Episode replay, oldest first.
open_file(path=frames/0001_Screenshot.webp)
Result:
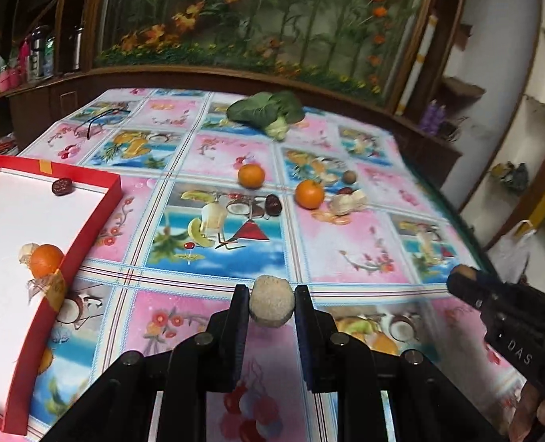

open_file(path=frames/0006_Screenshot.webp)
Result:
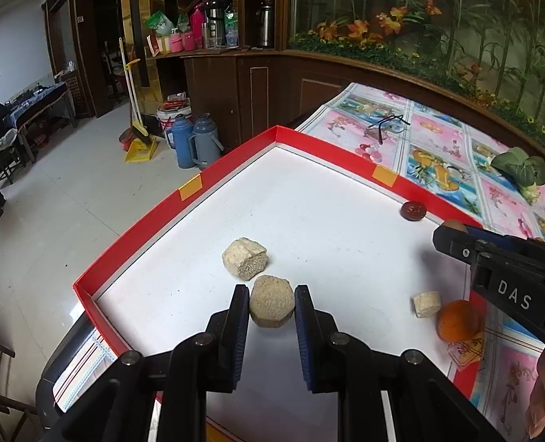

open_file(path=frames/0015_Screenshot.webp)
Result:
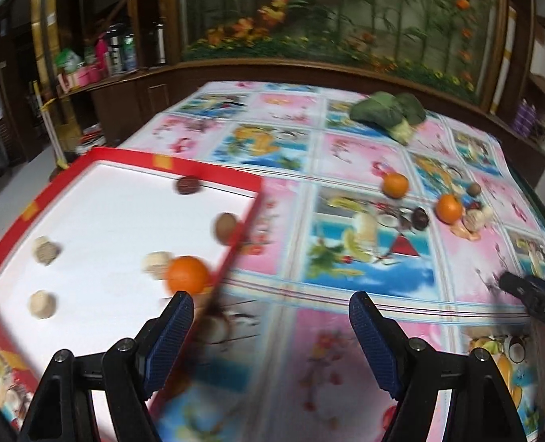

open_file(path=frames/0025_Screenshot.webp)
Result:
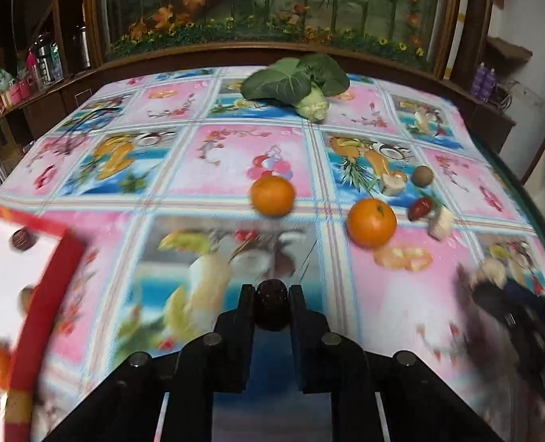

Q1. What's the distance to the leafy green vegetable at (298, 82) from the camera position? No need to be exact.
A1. About 27cm

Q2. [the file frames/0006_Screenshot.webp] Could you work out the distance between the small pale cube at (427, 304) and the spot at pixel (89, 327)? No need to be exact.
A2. About 25cm

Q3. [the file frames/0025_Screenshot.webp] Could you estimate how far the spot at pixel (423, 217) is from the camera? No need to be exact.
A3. About 19cm

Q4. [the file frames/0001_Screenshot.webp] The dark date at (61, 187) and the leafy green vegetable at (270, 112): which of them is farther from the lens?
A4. The leafy green vegetable

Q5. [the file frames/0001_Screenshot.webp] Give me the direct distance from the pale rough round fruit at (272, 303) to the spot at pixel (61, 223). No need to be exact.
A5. About 22cm

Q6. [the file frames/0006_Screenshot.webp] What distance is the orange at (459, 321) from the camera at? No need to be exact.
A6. About 12cm

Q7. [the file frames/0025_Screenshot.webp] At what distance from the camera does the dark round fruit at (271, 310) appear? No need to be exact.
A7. About 10cm

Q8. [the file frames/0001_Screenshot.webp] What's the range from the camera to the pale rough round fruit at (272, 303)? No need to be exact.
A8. About 11cm

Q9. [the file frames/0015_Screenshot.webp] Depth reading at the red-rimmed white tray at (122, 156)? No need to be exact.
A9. About 27cm

